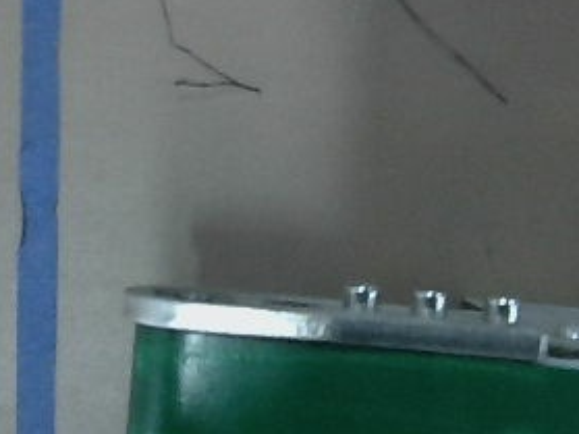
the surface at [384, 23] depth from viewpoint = 0.260 metres
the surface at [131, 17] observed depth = 0.256 metres
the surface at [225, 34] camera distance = 0.258 metres
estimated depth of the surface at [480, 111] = 0.263 metres
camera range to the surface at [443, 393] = 0.194 metres
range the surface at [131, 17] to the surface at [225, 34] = 0.025 metres
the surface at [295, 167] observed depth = 0.259 metres
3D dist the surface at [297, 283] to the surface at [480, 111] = 0.068 metres
